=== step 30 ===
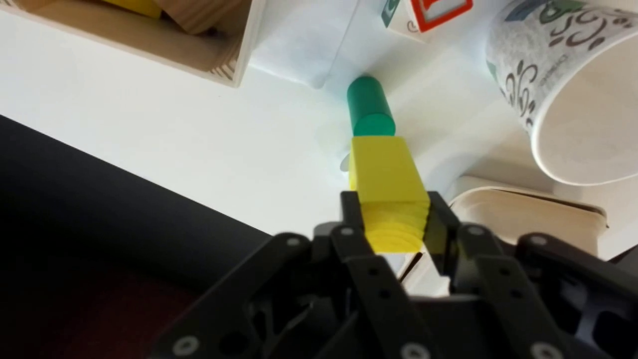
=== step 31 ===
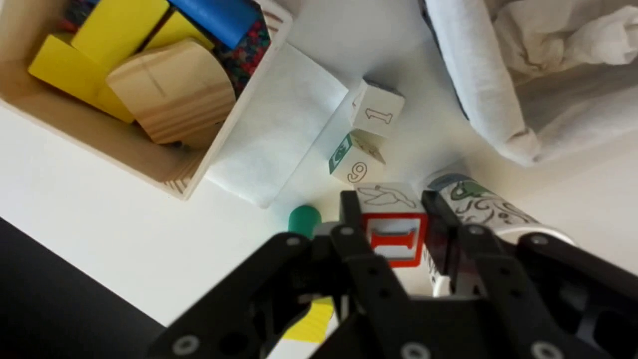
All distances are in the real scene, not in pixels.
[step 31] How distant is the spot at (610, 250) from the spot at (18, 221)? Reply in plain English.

The distance is about 52.8 centimetres.

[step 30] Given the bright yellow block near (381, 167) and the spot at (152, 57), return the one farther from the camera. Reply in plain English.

The spot at (152, 57), I'd say.

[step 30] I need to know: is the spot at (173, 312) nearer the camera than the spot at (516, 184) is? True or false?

false

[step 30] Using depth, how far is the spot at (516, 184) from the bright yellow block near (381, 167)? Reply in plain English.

My estimate is 24.0 centimetres.

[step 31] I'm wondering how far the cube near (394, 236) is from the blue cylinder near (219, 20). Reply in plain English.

Best guess: 16.5 centimetres.

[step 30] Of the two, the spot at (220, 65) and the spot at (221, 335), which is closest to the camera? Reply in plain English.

Should be the spot at (221, 335).

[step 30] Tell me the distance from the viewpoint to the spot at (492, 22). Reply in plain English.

About 25.6 centimetres from the camera.

